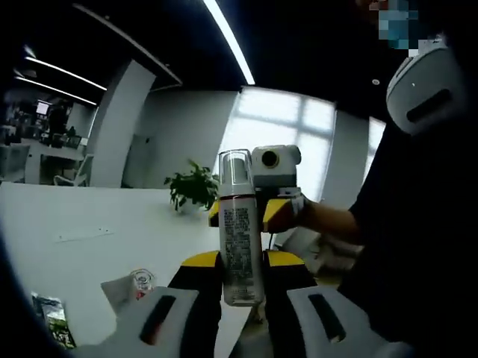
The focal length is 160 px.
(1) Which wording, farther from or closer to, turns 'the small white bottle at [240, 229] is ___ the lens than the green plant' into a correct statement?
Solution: Closer to
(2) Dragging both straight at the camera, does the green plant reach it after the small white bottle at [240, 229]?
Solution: Yes
